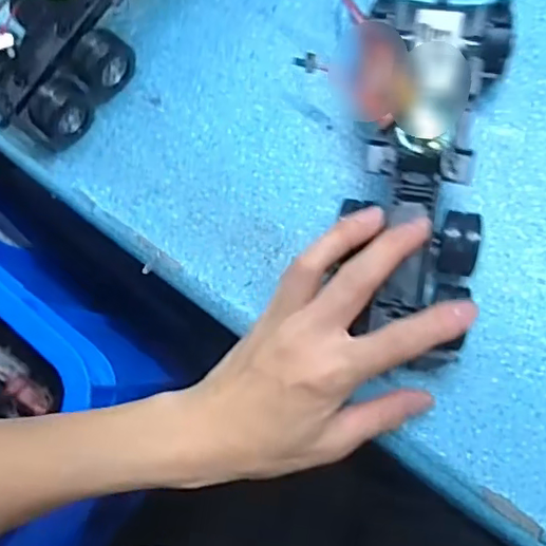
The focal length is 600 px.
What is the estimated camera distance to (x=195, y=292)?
345 millimetres

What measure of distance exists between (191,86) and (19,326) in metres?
0.184

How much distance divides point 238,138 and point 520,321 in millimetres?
187

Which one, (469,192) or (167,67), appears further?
(167,67)

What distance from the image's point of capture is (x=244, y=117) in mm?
353

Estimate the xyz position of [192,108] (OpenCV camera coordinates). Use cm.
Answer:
(-4.7, -9.6, 35.9)

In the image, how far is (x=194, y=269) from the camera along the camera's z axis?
346 millimetres

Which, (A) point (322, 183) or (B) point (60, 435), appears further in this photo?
(A) point (322, 183)

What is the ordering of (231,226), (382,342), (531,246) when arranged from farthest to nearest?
(231,226)
(531,246)
(382,342)

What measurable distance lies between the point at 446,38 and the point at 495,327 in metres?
0.150

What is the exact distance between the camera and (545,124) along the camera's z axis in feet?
1.053

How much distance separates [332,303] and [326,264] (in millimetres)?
19

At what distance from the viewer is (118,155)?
364 millimetres

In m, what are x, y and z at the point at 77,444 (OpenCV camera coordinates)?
(-0.093, 0.082, 0.288)

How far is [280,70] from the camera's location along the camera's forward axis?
352mm

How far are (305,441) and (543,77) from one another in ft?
0.761

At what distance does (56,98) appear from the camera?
13.50 inches

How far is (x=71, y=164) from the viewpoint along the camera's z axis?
368mm

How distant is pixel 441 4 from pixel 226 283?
7.40 inches

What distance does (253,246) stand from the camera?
0.342 meters

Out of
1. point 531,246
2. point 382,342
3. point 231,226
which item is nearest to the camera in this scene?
point 382,342

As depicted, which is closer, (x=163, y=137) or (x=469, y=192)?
(x=469, y=192)

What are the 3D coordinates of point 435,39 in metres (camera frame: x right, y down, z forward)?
(0.082, -0.116, 0.301)
